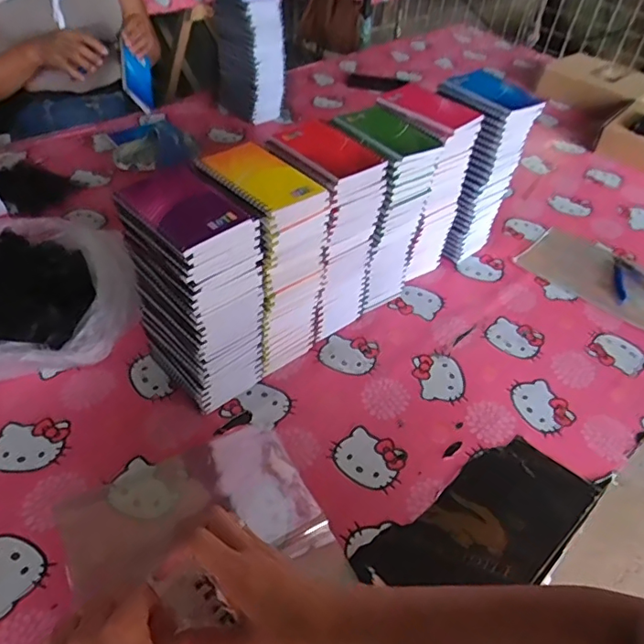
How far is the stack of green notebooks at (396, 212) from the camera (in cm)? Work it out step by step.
Endpoints: (366, 108), (398, 296)
Actual size ~ 27.8 cm
Size in the image = sqrt((398 - 366)**2 + (296 - 108)**2) = 191 px
Focal length ~ 530 px
Distance from the camera = focal length * actual size / size in the image = 530 * 27.8 / 191 = 77.1 cm
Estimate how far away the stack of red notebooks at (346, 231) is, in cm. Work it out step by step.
Endpoints: (303, 122), (353, 322)
Actual size ~ 28.4 cm
Size in the image = sqrt((353 - 303)**2 + (322 - 122)**2) = 206 px
Distance from the camera = focal length * actual size / size in the image = 530 * 28.4 / 206 = 73.1 cm
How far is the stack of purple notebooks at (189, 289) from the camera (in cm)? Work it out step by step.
Endpoints: (166, 167), (221, 406)
Actual size ~ 28.8 cm
Size in the image = sqrt((221 - 166)**2 + (406 - 167)**2) = 245 px
Distance from the camera = focal length * actual size / size in the image = 530 * 28.8 / 245 = 62.3 cm
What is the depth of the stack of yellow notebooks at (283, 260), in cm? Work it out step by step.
Endpoints: (242, 143), (308, 351)
Actual size ~ 27.7 cm
Size in the image = sqrt((308 - 242)**2 + (351 - 143)**2) = 218 px
Distance from the camera = focal length * actual size / size in the image = 530 * 27.7 / 218 = 67.3 cm
